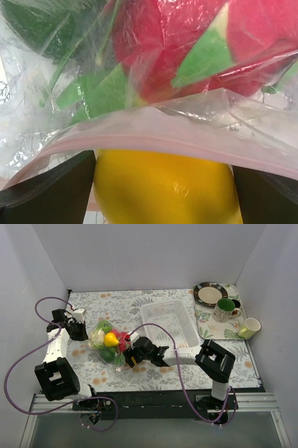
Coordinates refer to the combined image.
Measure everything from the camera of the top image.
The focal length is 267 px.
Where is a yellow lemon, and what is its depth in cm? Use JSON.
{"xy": [165, 206], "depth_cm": 12.3}
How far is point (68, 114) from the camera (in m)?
0.193
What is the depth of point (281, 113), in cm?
17.6
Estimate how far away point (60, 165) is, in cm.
11.7
